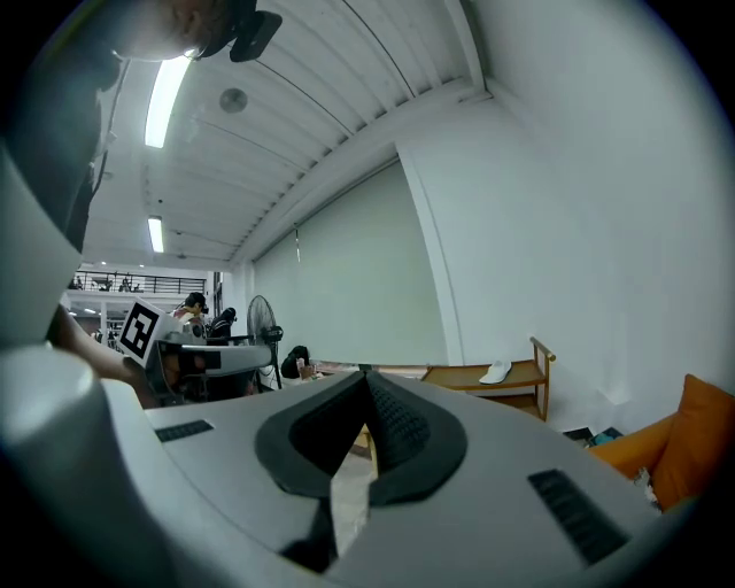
> Which object lies further away from the lens, the wooden shelf at column 461, row 374 or the white shoe at column 497, row 372?
The wooden shelf.
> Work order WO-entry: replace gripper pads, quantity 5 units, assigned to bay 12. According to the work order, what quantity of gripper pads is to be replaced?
5 units
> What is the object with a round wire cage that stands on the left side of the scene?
An electric fan
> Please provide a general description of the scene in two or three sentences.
The photo is a wide-angle view of a bright indoor space with white walls, a ribbed white ceiling and a large pale blind. The gripper and its grey body fill the foreground, while a wooden rack and an orange seat stand to the right. People and further equipment are visible in the background on the left.
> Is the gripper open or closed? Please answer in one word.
Closed
> Tell me how far into the scene the point at column 284, row 285 sits, measured from the camera. Answer in millimeters.
Roughly 2469 millimeters.
